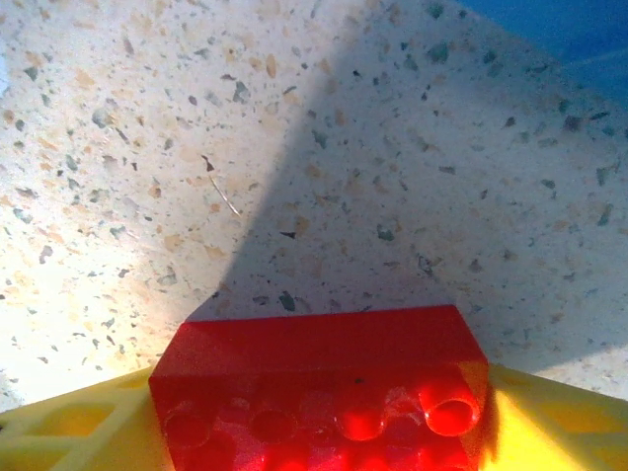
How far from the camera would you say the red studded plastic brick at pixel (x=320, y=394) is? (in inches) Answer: 2.8 in
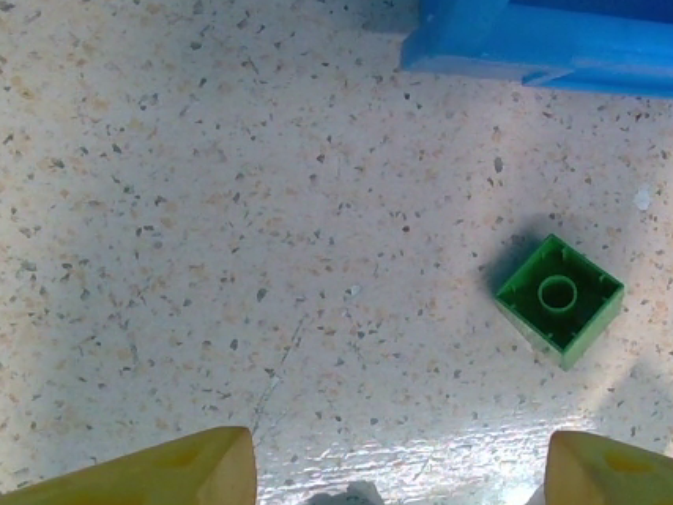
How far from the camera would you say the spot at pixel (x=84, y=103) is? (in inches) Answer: 7.5 in
